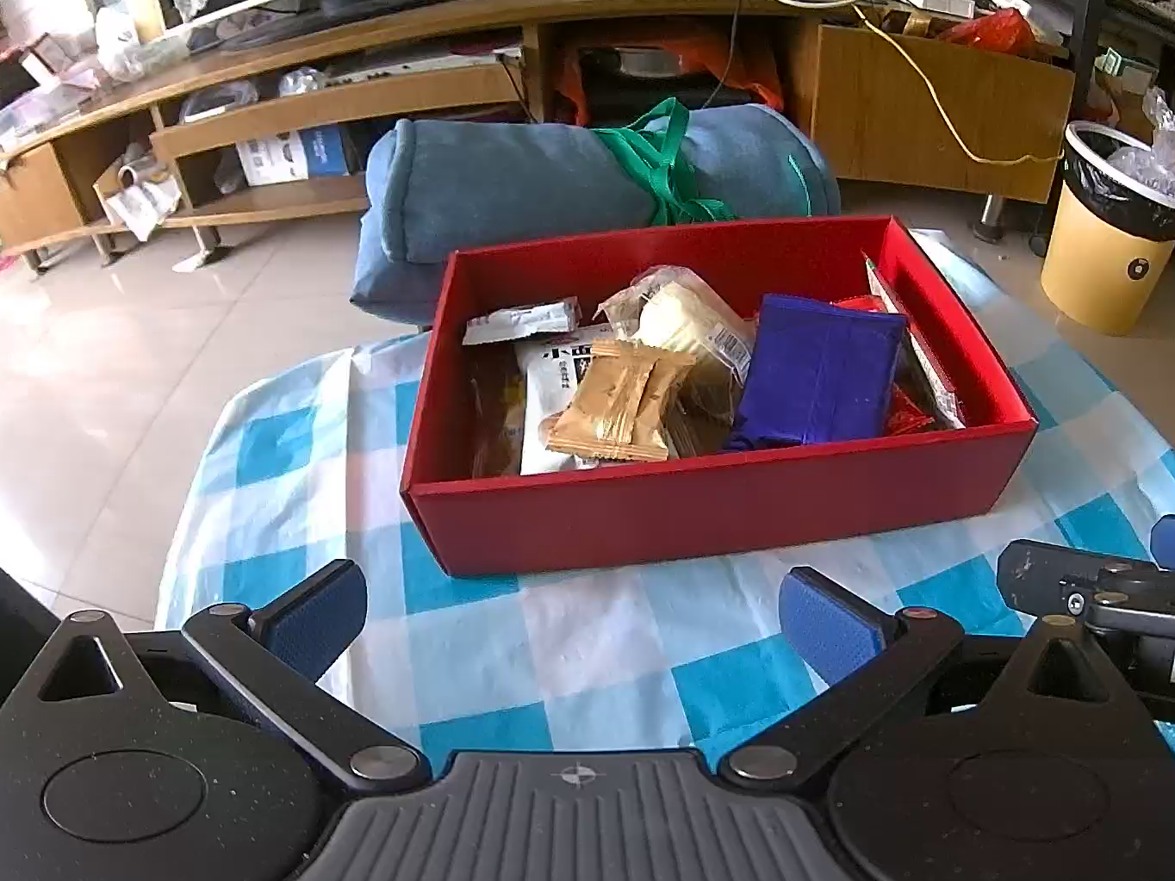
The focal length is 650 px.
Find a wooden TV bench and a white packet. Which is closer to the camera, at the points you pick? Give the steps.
Wooden TV bench: pixel (494, 34), depth ≈ 82.6 cm
White packet: pixel (524, 322), depth ≈ 34.2 cm
Comparison: 34.2 < 82.6
Closer to the camera: white packet
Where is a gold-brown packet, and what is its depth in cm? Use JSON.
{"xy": [620, 403], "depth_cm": 27.9}
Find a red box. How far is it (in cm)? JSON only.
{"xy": [718, 506], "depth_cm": 26.5}
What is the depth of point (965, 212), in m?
1.017
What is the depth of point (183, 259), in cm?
116.3
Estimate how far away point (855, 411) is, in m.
0.278
